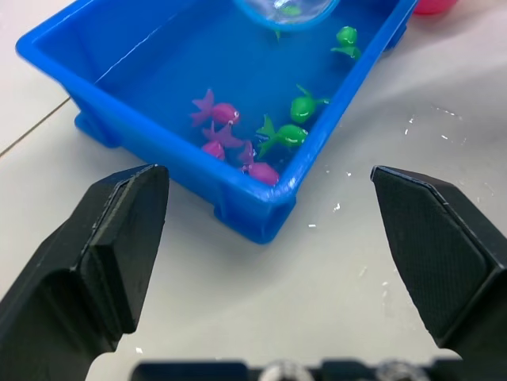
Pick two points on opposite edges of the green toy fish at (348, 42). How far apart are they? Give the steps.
Physical size ≈ 2.4 cm
Endpoints: (345, 53), (354, 28)
Size in pixels = √((354 - 345)² + (53 - 28)²) = 27 px
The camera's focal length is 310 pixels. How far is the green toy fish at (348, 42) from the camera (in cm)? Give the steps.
Distance = focal length · physical size / size in pixels = 310 · 2.4 / 27 = 27.6 cm
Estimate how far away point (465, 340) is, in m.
0.063
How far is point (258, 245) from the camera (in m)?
0.227
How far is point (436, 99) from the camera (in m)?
0.298
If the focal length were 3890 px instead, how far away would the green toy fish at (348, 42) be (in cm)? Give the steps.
Distance = focal length · physical size / size in pixels = 3890 · 2.4 / 27 = 345.8 cm
